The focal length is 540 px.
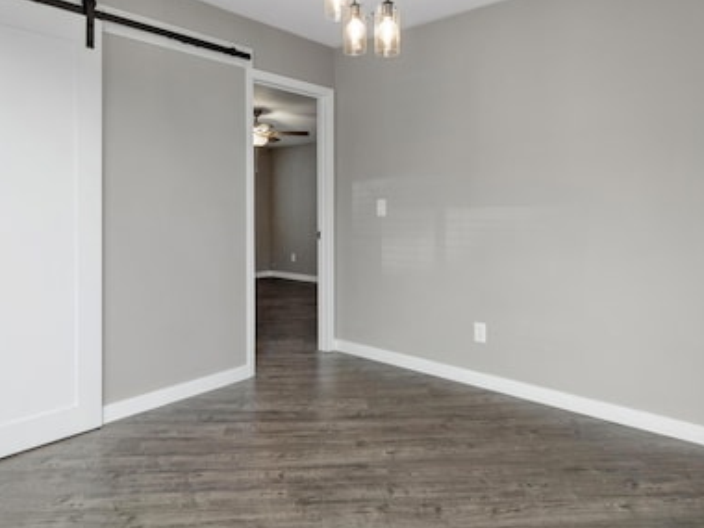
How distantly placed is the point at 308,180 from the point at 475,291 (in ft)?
18.6

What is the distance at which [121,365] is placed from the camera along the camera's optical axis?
3116 millimetres

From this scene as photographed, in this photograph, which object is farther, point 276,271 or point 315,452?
point 276,271

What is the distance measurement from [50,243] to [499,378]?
9.22ft

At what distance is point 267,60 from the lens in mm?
3771

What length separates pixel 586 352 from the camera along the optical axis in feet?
10.7

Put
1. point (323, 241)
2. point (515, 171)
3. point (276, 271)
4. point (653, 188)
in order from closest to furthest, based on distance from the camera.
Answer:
point (653, 188), point (515, 171), point (323, 241), point (276, 271)

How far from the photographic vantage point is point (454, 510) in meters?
2.26

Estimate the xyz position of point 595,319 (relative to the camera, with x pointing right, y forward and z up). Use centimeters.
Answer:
(141, 320, -31)

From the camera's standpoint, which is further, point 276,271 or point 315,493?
point 276,271

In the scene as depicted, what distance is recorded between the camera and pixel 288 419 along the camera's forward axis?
317 cm

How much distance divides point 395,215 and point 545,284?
1220mm

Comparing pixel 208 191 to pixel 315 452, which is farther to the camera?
pixel 208 191

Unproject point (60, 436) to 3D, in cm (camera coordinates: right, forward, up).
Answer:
(-152, 285, -88)

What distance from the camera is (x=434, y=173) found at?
12.5 ft

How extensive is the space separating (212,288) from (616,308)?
2.46m

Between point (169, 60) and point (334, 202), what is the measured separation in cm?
178

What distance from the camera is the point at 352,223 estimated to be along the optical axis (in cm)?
436

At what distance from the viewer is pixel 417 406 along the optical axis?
3.39m

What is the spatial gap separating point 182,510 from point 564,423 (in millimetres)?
2085

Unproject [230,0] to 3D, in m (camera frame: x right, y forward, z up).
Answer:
(-0.78, 3.28, 1.70)

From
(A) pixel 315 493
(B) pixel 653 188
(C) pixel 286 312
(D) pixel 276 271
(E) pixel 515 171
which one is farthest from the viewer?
(D) pixel 276 271

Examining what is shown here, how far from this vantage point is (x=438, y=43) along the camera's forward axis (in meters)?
3.70
